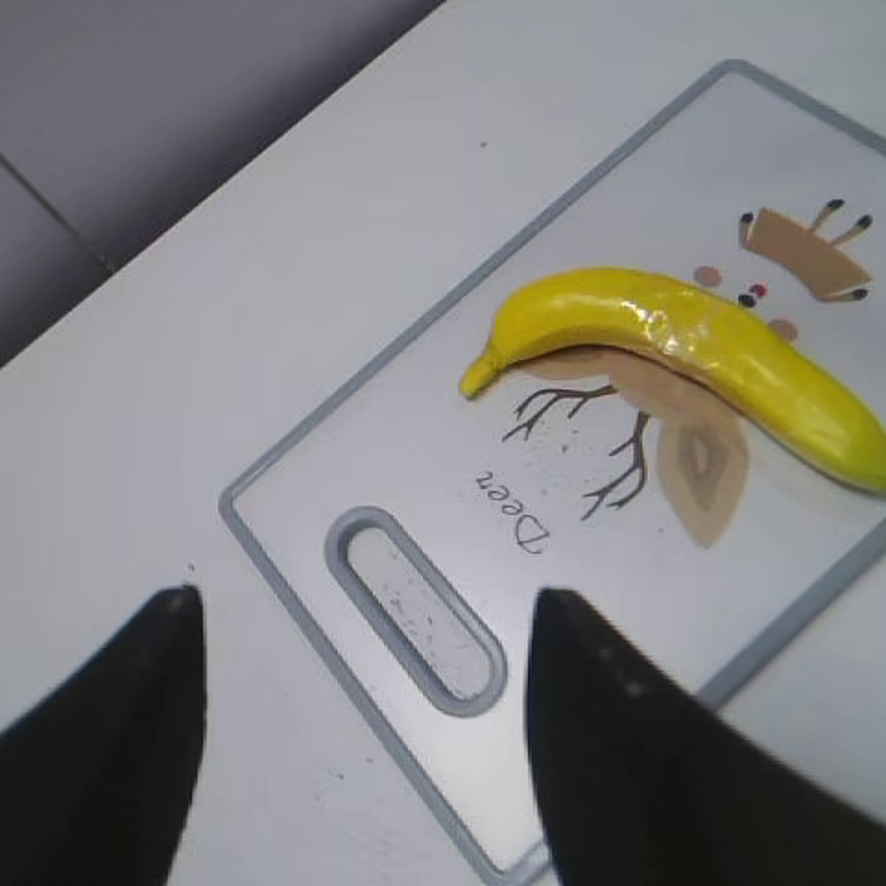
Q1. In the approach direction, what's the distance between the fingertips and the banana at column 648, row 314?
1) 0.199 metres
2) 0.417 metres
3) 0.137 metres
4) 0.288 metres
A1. 4) 0.288 metres

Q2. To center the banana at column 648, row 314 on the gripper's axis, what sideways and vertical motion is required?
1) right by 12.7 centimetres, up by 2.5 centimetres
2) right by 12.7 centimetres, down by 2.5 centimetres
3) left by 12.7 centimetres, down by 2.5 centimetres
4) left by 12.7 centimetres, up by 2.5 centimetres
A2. 2) right by 12.7 centimetres, down by 2.5 centimetres

